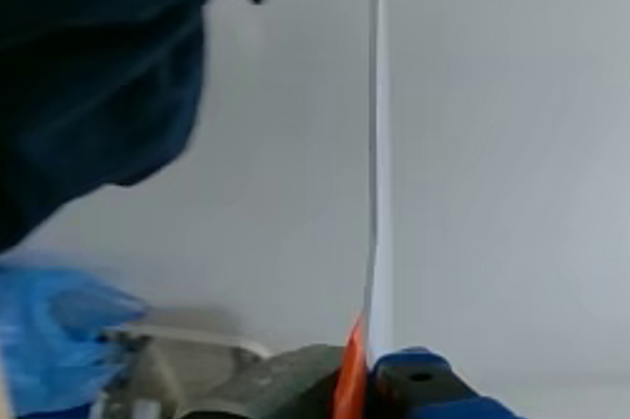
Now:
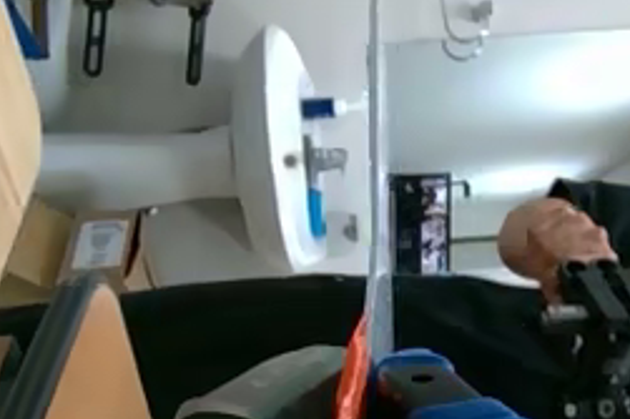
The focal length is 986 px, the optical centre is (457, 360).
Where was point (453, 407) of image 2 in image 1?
on the gripper
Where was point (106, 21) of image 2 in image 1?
out of view
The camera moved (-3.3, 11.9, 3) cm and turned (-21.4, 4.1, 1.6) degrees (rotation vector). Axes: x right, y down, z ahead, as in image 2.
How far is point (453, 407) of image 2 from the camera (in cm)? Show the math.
Same point in image 1: it moves with the camera, so can't triangulate
Depth: about 10.8 cm
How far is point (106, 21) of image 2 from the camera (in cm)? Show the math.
Same point in image 1: out of view, so can't triangulate
Depth: about 226.1 cm
